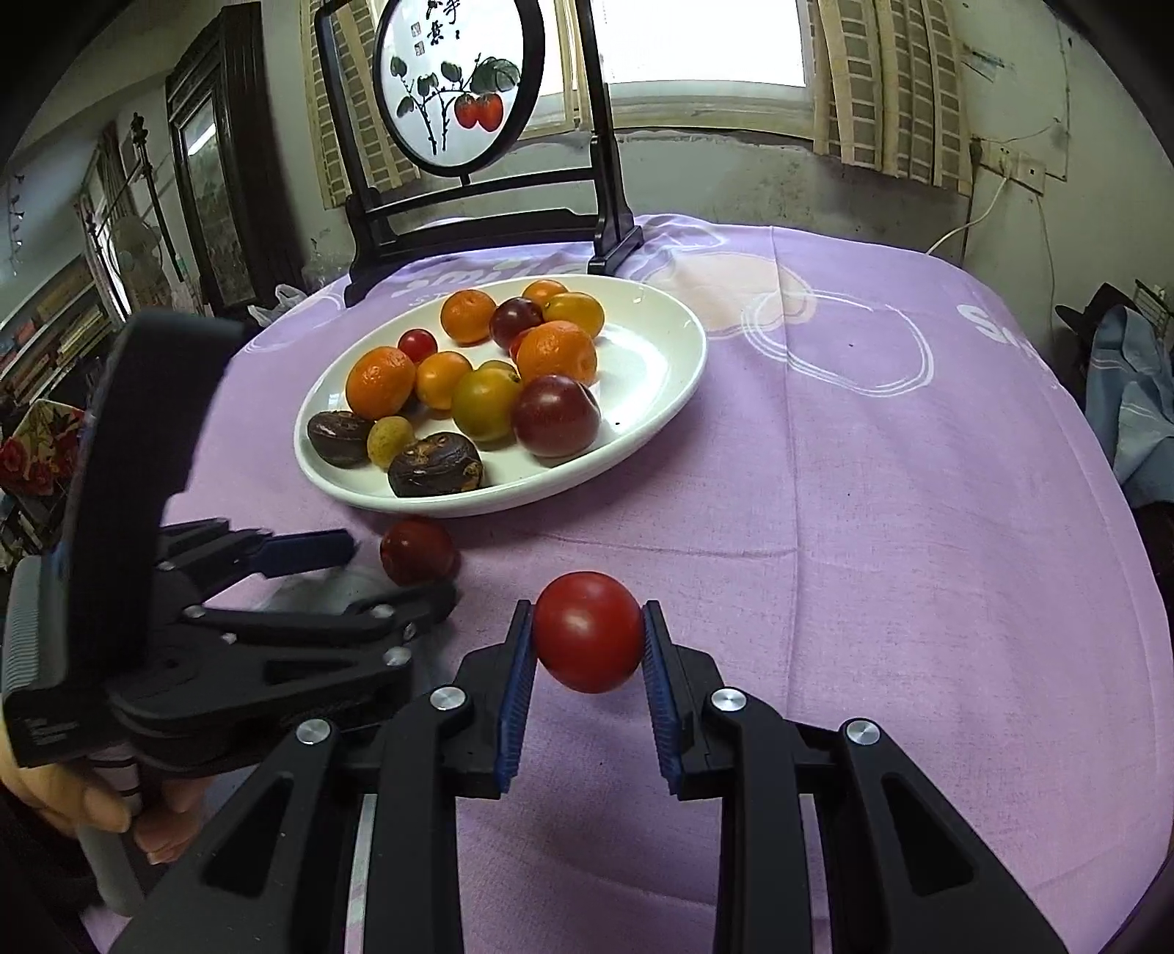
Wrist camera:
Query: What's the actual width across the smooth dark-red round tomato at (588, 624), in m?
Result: Width-wise, the smooth dark-red round tomato at (588, 624) comes in at 0.028 metres.
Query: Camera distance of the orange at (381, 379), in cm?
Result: From the viewpoint of this photo, the orange at (381, 379) is 21.9 centimetres away.
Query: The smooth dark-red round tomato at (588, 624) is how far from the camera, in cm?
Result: The smooth dark-red round tomato at (588, 624) appears at a camera distance of 10.7 centimetres.
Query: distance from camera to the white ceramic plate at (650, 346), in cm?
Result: From where the picture was taken, the white ceramic plate at (650, 346) is about 27.7 centimetres away.
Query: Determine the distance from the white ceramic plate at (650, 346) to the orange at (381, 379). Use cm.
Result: The orange at (381, 379) lies at a distance from the white ceramic plate at (650, 346) of about 16.5 centimetres.
